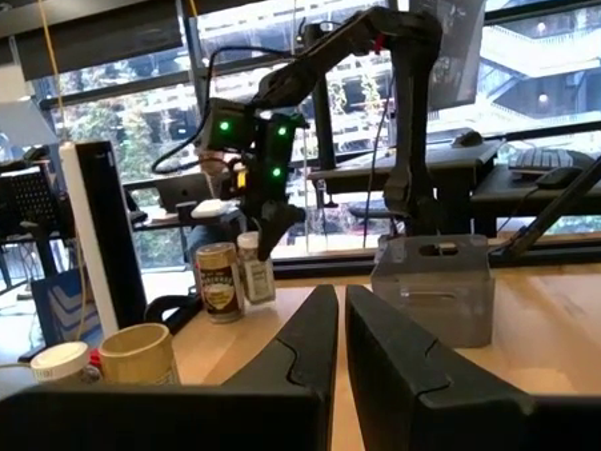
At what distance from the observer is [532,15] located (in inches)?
121.64

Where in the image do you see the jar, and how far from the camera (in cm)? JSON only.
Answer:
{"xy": [255, 272], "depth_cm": 64.6}

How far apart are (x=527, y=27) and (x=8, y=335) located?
4.316 m

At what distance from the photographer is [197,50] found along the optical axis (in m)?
3.314

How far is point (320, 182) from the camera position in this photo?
4.058ft

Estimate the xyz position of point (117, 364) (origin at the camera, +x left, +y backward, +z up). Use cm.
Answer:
(14.5, -33.6, -11.1)

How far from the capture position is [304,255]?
888 mm

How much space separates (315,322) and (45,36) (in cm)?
410.6

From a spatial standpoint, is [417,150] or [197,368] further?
[417,150]

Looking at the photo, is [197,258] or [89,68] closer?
[197,258]

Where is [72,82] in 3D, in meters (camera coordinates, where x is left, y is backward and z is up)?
(1.885, -3.498, 1.183)

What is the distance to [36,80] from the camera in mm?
3512

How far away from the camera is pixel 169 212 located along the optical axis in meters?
2.347

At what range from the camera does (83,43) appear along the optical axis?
3.417 m

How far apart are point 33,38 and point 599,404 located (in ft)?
14.222

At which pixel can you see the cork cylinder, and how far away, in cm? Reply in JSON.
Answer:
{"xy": [217, 282], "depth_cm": 63.2}

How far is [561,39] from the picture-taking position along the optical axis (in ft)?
10.132

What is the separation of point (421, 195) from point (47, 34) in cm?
353.4

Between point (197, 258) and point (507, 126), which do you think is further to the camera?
point (507, 126)
